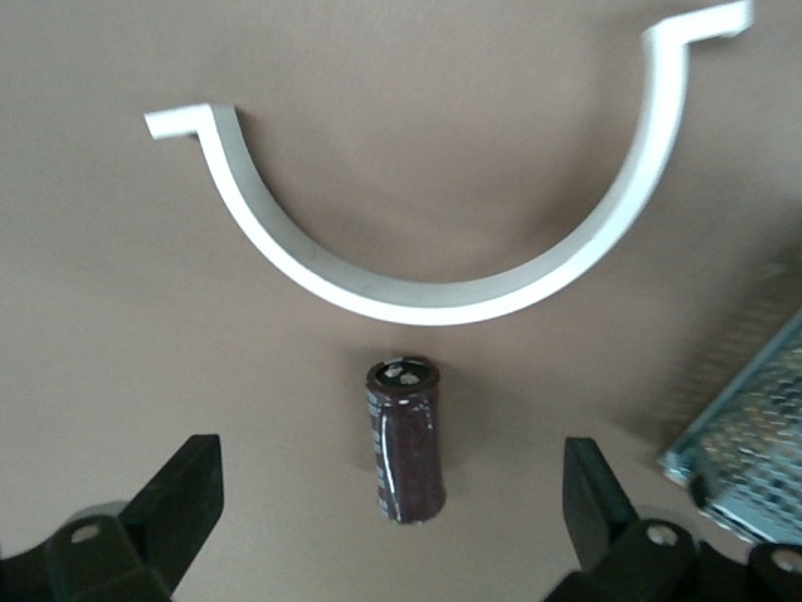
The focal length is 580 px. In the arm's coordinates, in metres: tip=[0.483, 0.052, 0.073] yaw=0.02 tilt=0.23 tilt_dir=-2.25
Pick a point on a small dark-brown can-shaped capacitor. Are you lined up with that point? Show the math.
Small dark-brown can-shaped capacitor: pixel (402, 384)
Going straight down, the gripper lands at: (432, 351)
Error right in the picture ≈ -0.009 m
Error up in the picture ≈ -0.008 m
Picture right, in the arm's axes = (cos(yaw), sin(yaw)) = (cos(0.02), sin(0.02)) = (1.000, 0.020)
Picture up, in the arm's axes = (-sin(yaw), cos(yaw)) = (-0.020, 1.000)
Move = error right × picture right + error up × picture up = -0.009 × (1.000, 0.020) + (-0.008) × (-0.020, 1.000) = (-0.009, -0.008) m
Target = tip + move = (0.483, 0.052) + (-0.009, -0.008) = (0.474, 0.044) m
Distance to move = √((-0.009)² + (-0.008)²) = 0.012 m
Lined up (within 0.02 m)? 0.012 < 0.02, so yes
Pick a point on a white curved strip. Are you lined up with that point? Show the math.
White curved strip: pixel (356, 289)
Going straight down, the gripper lands at: (432, 351)
Error right in the picture ≈ -0.023 m
Error up in the picture ≈ 0.034 m
Picture right, in the arm's axes = (cos(yaw), sin(yaw)) = (cos(0.02), sin(0.02)) = (1.000, 0.020)
Picture up, in the arm's axes = (-sin(yaw), cos(yaw)) = (-0.020, 1.000)
Move = error right × picture right + error up × picture up = -0.023 × (1.000, 0.020) + 0.034 × (-0.020, 1.000) = (-0.024, 0.034) m
Target = tip + move = (0.483, 0.052) + (-0.024, 0.034) = (0.459, 0.086) m
Distance to move = √((-0.024)² + 0.034²) = 0.042 m
Lined up (within 0.02 m)? 0.042 ≥ 0.02, so no
